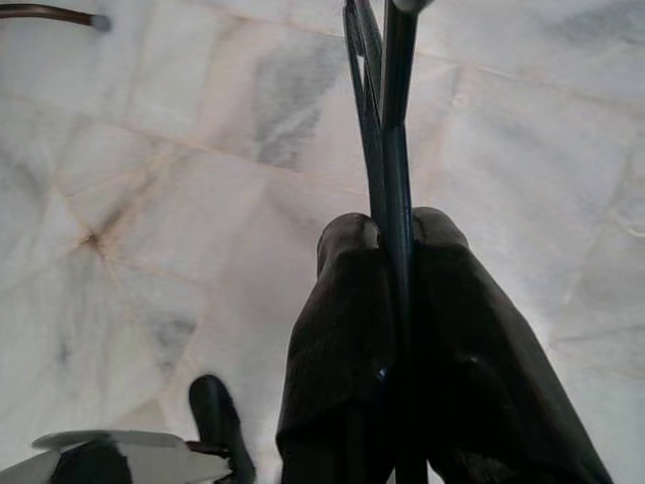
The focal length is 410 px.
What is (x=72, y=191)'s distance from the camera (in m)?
0.771

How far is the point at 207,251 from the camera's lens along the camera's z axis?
69.7cm

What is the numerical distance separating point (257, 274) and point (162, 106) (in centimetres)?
37.6

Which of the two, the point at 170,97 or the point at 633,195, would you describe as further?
the point at 170,97

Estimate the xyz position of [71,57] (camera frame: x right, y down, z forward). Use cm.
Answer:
(-52.0, -37.3, 82.4)

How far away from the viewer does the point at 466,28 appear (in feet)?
2.233

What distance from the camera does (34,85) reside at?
831 millimetres

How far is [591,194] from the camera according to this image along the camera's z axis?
1.993 feet

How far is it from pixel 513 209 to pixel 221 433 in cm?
57.4

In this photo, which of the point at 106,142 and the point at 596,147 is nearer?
the point at 596,147

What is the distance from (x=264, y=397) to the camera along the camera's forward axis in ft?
2.128

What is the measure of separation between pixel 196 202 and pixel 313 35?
1.189ft

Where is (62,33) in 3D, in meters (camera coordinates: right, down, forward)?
(-0.542, -0.428, 0.833)

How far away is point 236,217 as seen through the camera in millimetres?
695

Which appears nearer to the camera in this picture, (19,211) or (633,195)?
(633,195)

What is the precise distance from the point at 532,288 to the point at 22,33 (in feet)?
3.615

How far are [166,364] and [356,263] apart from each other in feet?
2.309

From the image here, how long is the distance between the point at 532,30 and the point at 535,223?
0.328 m

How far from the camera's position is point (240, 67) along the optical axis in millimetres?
735

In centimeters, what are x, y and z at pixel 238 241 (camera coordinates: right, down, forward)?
(-14.5, 0.4, 68.9)

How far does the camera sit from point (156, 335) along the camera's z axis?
0.693 metres
